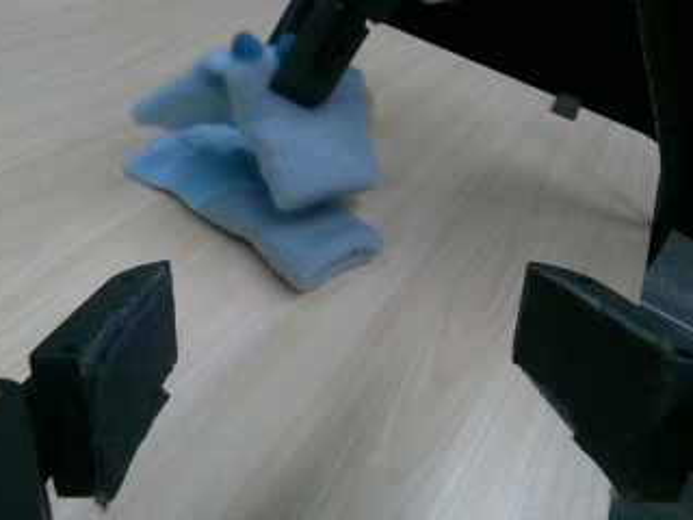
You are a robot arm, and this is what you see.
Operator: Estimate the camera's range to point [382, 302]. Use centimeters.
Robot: It's roughly 21.1 centimeters from the lens.
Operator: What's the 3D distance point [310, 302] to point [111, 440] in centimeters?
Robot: 13.6 centimeters or so.
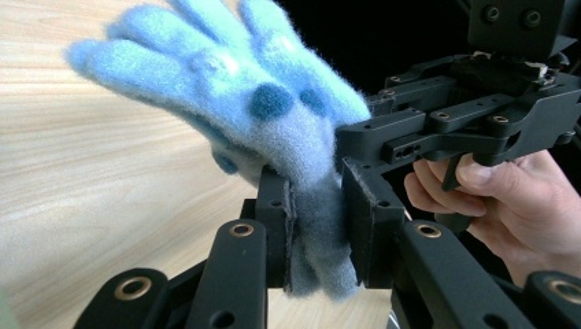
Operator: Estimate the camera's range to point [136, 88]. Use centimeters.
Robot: It's roughly 8.1 centimeters from the lens.
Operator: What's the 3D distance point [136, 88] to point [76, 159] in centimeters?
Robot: 16.0 centimeters or so.
